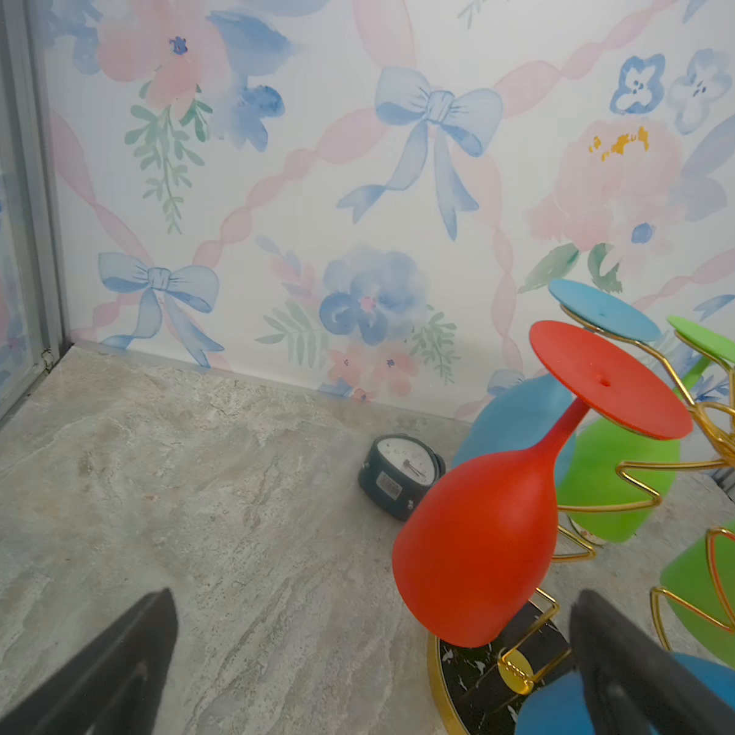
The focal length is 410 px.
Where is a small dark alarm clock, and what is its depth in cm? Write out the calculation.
Pixel: (403, 468)
Edge pixels: (373, 501), (421, 442)
Span in pixels = √((421 - 373)² + (501 - 442)²) = 76 px
Physical span ≈ 9.1 cm
Distance = focal length · physical span / span in pixels = 410 · 9.1 / 76 = 49.1 cm
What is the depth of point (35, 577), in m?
0.327
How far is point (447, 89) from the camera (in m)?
0.448
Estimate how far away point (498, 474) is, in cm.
22.4
